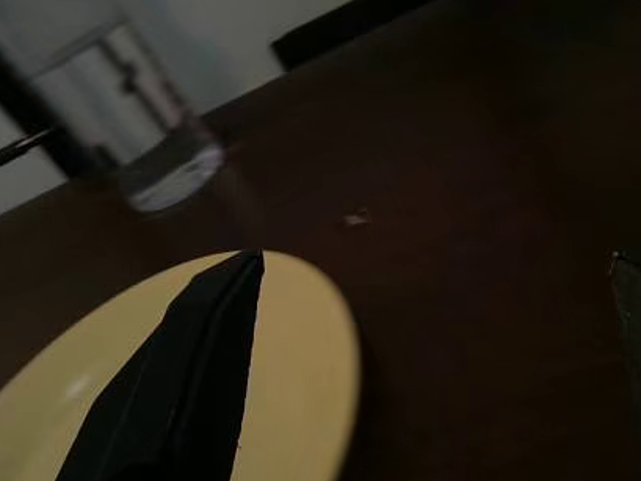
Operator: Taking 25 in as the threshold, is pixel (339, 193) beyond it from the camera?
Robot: No.
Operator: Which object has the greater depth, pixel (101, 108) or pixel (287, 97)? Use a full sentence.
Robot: Of the pair pixel (101, 108) and pixel (287, 97), the one farther out is pixel (287, 97).
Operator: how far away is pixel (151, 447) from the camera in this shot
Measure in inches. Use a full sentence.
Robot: Relative to the camera, pixel (151, 447) sits at a depth of 2.7 in.
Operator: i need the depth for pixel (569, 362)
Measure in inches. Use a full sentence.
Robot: Pixel (569, 362) lies at roughly 7.7 in from the camera.
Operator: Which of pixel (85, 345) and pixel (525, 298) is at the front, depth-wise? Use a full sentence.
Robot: Between pixel (525, 298) and pixel (85, 345), the nearer to the camera turns out to be pixel (525, 298).
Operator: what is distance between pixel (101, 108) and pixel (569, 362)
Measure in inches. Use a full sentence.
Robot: In the real scene, pixel (101, 108) and pixel (569, 362) are separated by 12.6 in, point to point.
